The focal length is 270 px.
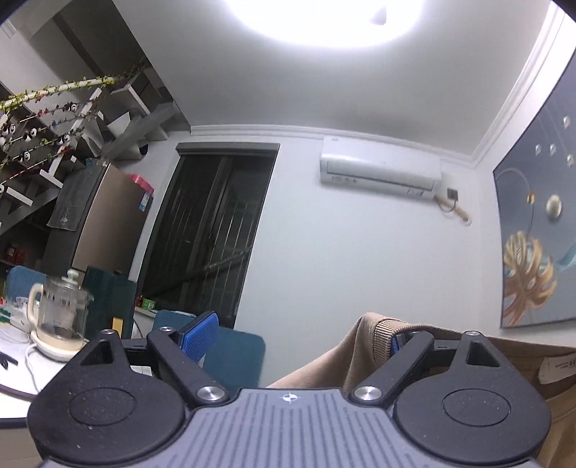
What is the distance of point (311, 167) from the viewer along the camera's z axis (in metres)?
1.851

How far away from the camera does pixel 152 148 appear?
2270mm

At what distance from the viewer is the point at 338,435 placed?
4.5cm

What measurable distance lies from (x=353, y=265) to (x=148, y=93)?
2195 millimetres

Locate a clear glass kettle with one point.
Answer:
[63, 310]

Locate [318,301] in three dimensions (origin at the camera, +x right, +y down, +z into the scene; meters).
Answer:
(0.168, 0.305, 1.578)

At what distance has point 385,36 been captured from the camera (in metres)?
1.001

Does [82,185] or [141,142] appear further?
[141,142]

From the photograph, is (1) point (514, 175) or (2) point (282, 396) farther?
(1) point (514, 175)

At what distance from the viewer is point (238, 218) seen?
195.4 cm

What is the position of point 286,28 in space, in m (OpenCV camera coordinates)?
(-0.023, -1.205, 1.089)

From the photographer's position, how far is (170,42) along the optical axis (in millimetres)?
1220

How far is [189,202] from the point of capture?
2129 mm

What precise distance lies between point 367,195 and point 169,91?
1798mm

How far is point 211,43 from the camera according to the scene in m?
1.245

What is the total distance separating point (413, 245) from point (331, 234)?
1.755 ft

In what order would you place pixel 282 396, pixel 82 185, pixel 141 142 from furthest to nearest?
pixel 141 142, pixel 82 185, pixel 282 396

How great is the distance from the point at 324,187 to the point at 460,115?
109.3 centimetres
